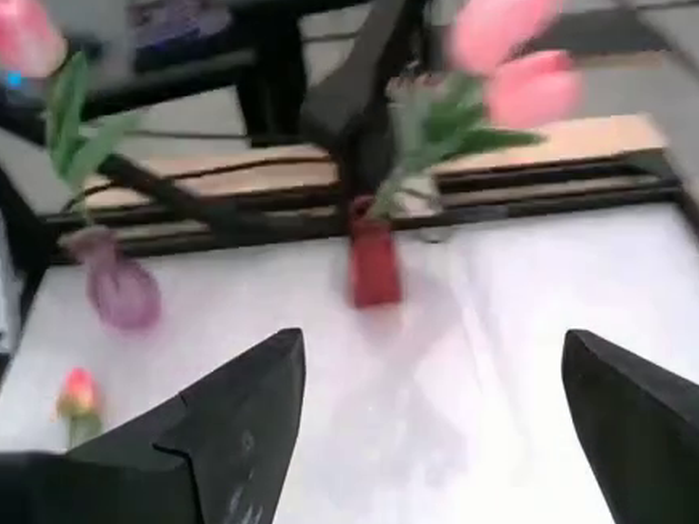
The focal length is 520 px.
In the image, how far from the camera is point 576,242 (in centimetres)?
56.2

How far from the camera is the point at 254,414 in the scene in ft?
0.252

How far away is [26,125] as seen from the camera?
1.540 feet

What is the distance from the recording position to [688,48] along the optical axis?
246.5cm

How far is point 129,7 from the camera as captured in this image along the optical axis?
32.77 inches

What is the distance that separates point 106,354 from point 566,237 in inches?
19.63

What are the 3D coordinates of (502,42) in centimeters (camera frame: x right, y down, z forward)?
(7.3, -10.5, 24.1)

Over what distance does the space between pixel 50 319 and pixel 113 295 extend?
114 millimetres

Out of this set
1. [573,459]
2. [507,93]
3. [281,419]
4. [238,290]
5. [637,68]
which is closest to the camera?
[281,419]

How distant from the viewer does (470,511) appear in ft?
1.278

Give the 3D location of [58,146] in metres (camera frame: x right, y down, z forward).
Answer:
(-0.187, -0.074, 0.346)

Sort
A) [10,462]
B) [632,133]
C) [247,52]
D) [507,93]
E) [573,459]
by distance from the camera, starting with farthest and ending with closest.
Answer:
[247,52], [632,133], [573,459], [507,93], [10,462]

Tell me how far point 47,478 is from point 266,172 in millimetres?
646

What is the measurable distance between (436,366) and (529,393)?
0.283 feet

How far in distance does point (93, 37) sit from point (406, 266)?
604 mm

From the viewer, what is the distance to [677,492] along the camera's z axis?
0.218 ft

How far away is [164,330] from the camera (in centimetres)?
53.2

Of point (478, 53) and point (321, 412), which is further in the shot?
point (321, 412)

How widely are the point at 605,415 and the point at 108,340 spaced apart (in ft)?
1.741

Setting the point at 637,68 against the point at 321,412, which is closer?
the point at 321,412

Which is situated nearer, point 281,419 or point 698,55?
point 281,419

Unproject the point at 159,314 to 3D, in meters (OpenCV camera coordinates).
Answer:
(-0.193, 0.054, 0.544)

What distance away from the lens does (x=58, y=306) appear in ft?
1.855
